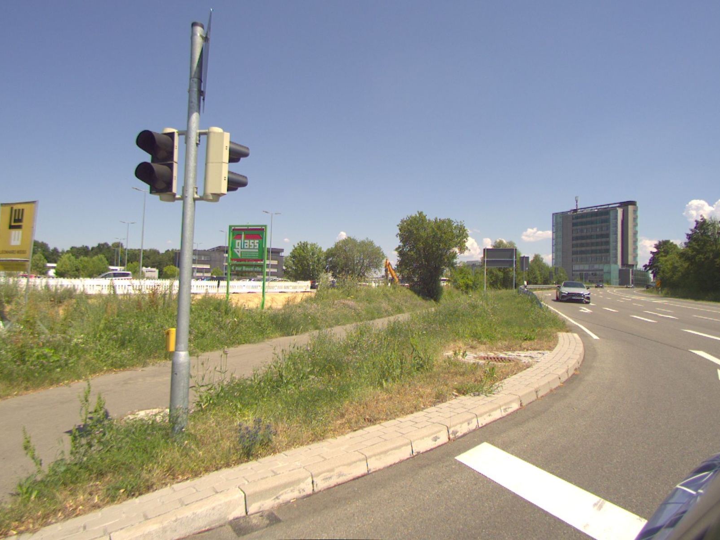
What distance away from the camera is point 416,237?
40947mm

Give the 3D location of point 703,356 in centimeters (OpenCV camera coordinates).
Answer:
(658, 159, 904)

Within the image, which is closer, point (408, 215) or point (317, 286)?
point (317, 286)

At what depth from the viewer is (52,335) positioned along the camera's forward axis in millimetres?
7881

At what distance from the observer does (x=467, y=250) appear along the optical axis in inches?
1704

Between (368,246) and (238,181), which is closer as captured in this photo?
(238,181)

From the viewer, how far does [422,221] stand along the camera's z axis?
4166 cm

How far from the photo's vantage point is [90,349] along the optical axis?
812 centimetres

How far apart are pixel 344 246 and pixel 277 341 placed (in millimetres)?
61919

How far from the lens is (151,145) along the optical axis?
3.90m

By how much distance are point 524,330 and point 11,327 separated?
10904 mm

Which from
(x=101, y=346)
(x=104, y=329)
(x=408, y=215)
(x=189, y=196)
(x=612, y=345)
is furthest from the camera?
(x=408, y=215)

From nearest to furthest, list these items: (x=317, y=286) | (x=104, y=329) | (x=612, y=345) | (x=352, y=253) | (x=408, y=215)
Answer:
(x=104, y=329) → (x=612, y=345) → (x=317, y=286) → (x=408, y=215) → (x=352, y=253)

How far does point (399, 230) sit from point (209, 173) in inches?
1556

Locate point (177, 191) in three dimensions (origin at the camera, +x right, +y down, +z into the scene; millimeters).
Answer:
(-1652, -691, 3950)

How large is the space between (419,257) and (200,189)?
37415 mm

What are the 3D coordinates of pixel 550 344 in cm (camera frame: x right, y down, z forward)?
(367, 140, 894)

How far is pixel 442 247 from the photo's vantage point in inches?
1593

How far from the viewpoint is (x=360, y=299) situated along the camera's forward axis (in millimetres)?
25628

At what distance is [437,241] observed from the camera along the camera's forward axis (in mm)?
39761

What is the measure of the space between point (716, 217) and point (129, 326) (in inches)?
2743

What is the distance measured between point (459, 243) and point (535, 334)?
3246 cm

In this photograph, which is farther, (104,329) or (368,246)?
(368,246)
